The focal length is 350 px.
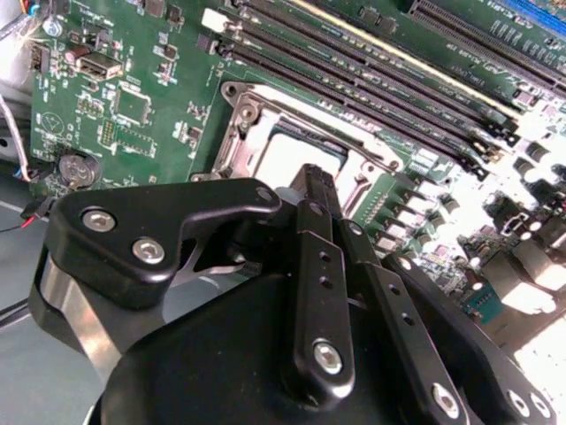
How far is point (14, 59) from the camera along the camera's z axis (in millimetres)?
186

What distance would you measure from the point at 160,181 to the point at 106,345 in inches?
5.98

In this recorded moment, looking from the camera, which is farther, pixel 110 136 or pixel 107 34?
pixel 110 136

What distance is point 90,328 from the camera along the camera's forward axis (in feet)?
0.22

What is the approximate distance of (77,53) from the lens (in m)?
0.16

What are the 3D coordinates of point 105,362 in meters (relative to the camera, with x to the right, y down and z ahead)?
(-0.033, 0.029, 0.065)

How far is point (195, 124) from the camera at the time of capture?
7.29 inches

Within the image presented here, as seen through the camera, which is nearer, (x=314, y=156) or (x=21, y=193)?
(x=314, y=156)

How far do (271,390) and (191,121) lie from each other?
6.05 inches

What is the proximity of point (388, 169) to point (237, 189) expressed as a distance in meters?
0.11

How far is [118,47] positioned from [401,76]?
0.443 feet

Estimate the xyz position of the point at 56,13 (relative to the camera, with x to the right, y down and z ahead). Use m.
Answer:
(-0.105, -0.091, 0.161)

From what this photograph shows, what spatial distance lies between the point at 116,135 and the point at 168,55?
0.06 m

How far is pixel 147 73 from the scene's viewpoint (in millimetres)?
173

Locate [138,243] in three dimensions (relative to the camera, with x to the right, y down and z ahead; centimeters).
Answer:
(-3.0, 0.7, 7.4)

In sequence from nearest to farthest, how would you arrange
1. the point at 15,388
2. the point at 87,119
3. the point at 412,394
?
the point at 412,394
the point at 15,388
the point at 87,119

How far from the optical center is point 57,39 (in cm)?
16.7

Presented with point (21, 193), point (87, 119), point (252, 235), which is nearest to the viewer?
point (252, 235)

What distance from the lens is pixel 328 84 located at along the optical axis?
0.17 metres

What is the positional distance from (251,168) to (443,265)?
5.42 inches

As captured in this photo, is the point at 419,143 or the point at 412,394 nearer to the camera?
the point at 412,394

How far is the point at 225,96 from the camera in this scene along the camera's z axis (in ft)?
0.57

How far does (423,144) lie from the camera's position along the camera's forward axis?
176 millimetres
